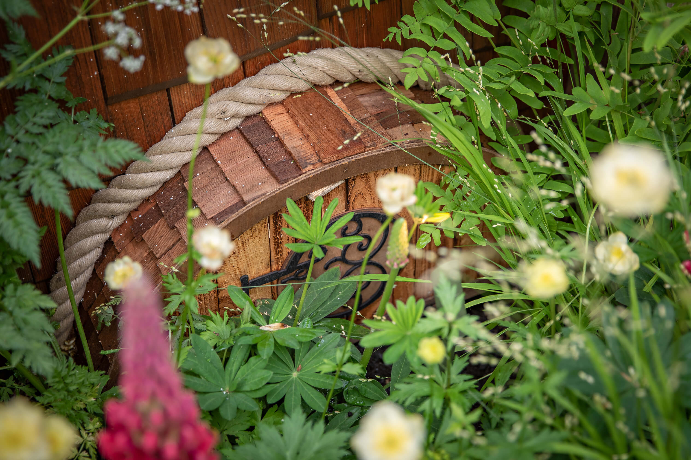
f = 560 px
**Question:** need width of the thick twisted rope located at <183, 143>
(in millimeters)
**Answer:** About 50 mm.

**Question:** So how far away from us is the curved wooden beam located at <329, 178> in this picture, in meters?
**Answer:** About 0.862 m.

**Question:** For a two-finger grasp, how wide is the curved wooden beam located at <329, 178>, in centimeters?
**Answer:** About 2.9 cm across.

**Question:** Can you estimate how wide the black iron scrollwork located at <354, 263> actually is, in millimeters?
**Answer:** Something like 157 mm.

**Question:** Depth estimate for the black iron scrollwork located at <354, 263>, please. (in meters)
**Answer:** 0.976 m from the camera.

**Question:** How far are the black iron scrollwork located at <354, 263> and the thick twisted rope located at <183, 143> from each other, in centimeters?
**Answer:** About 35.0 cm, straight-line.

